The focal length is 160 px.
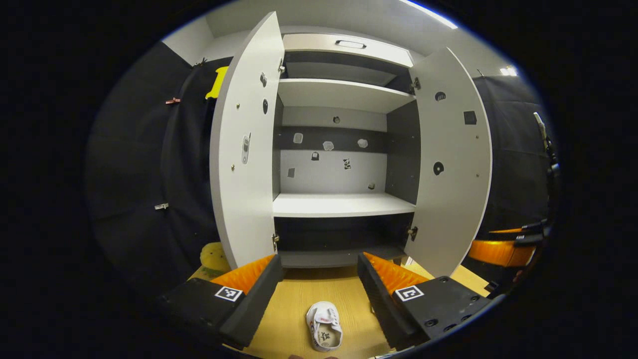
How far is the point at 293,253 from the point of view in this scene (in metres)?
0.48

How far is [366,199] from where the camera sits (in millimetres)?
559

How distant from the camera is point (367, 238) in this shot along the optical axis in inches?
22.75

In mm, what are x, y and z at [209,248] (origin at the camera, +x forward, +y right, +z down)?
(440, -412, 292)

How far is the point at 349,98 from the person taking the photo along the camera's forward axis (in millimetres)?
537

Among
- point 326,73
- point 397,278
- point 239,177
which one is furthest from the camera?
point 326,73

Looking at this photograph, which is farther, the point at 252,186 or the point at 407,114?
the point at 407,114

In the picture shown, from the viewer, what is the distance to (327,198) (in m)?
0.58

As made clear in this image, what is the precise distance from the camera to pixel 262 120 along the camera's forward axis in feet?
1.01

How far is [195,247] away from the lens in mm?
672

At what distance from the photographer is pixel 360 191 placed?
0.70 metres

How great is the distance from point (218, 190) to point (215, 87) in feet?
3.10

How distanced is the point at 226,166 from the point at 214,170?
0.068 feet

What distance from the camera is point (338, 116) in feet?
2.17

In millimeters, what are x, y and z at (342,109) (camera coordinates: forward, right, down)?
(658, 109, -367)

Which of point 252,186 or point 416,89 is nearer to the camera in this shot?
point 252,186

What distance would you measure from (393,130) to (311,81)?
0.42 meters

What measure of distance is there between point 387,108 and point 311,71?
393 mm

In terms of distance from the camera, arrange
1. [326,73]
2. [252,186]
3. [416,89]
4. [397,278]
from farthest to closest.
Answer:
[326,73] > [416,89] > [252,186] > [397,278]

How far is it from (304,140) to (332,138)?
123 millimetres

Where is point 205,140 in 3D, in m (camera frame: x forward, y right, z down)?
(0.673, -0.612, -0.240)

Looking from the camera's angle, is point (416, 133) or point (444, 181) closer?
point (444, 181)

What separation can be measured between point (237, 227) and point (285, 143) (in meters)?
0.54
